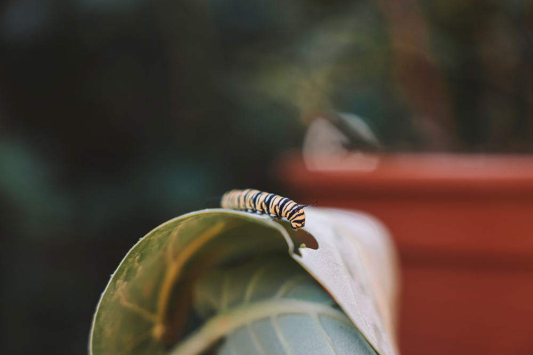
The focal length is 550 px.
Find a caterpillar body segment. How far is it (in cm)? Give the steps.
Pixel: (265, 205)
Endpoints: (222, 196), (304, 215)
Size in the image = √((304 - 222)² + (215 - 196)²) = 84 px
True size ≈ 2.7 cm
Depth = focal length · true size / size in the image = 550 · 2.7 / 84 = 17.7 cm
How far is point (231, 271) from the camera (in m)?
0.16
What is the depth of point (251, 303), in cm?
15.1
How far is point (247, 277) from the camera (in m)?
0.16
